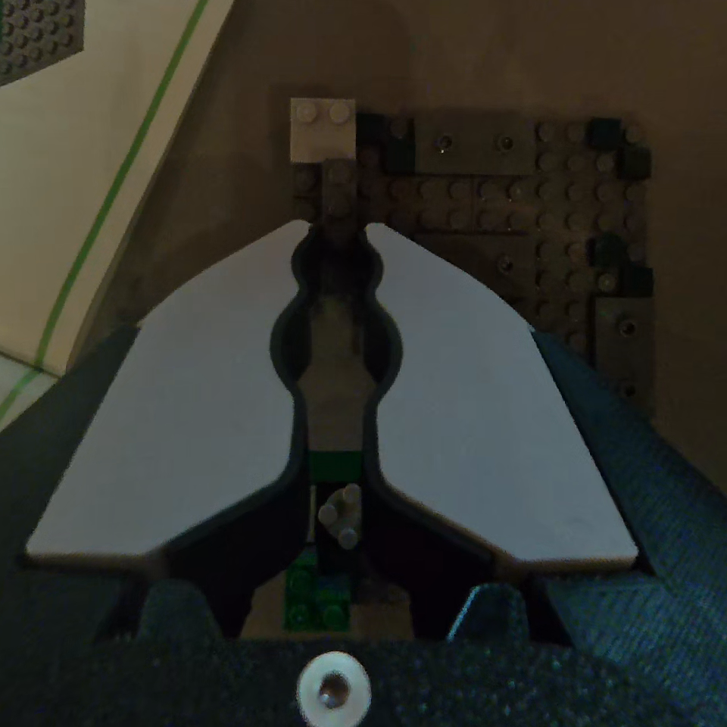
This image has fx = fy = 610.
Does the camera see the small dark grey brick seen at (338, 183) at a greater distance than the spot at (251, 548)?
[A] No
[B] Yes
B
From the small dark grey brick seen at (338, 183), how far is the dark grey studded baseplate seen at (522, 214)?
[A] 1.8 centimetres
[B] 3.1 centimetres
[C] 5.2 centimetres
C
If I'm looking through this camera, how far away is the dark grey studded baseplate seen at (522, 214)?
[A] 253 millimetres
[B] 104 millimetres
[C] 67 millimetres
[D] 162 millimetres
D
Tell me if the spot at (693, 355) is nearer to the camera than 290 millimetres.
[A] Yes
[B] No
A
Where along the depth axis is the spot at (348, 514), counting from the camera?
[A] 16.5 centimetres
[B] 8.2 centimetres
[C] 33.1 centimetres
A
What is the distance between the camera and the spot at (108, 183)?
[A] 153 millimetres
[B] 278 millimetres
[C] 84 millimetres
A
